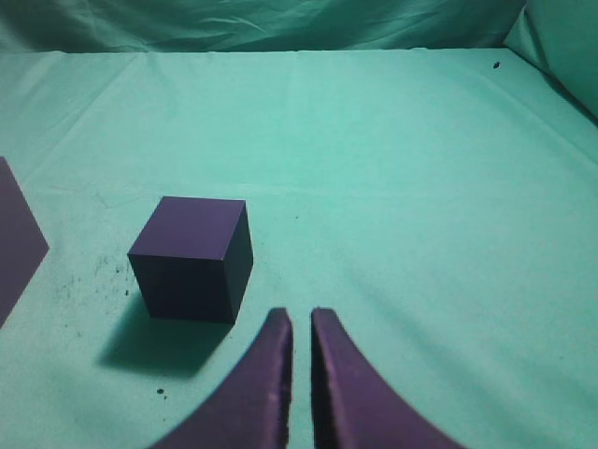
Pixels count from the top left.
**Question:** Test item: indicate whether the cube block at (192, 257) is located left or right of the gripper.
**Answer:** Left, as far as I can tell.

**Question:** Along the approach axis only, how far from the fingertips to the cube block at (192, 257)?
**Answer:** 4.6 in or so.

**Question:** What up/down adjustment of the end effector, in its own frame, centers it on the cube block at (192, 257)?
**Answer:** Shift 2.1 in down.

